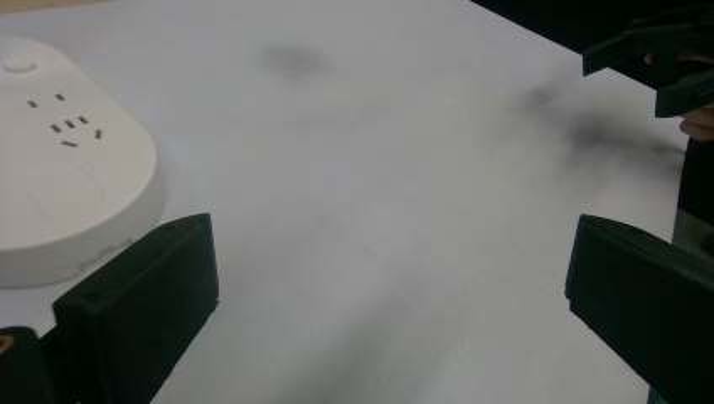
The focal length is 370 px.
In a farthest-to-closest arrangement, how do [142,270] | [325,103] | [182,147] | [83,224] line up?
[325,103]
[182,147]
[83,224]
[142,270]

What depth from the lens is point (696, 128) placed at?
326 mm

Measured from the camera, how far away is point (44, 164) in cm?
16.8

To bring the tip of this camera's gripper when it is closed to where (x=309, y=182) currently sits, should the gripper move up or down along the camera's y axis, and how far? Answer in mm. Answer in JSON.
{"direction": "up", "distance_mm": 21}

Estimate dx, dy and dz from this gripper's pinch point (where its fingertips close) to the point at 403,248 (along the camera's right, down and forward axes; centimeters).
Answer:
(1.9, 2.1, 11.1)

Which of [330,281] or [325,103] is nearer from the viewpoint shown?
[330,281]

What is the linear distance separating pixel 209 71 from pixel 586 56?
33.9 cm

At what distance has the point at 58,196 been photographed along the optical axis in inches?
6.26

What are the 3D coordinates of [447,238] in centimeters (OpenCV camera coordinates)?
(5.9, 2.3, 23.9)

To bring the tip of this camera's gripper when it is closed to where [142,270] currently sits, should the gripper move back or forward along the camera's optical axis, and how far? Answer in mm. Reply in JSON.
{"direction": "back", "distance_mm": 50}

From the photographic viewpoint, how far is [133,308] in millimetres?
61

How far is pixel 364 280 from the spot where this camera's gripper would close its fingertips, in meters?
0.097

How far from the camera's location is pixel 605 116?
414 mm

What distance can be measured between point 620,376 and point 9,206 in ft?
1.017

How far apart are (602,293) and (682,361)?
0.017 meters

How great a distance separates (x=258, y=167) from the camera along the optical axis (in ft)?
0.791

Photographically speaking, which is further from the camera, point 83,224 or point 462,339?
point 462,339

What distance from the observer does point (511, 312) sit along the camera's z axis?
0.696 ft

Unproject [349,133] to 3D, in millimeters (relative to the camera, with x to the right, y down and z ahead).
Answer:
(-6, -54, 286)

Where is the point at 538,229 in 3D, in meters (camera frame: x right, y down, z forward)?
(0.131, 0.020, 0.265)

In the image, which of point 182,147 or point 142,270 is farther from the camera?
point 182,147

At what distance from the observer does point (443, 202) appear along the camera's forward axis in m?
0.260

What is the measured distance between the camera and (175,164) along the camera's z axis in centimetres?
22.6

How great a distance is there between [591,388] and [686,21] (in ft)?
1.059

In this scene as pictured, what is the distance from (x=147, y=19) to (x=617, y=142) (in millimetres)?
478

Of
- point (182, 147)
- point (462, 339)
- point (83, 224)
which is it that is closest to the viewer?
point (83, 224)
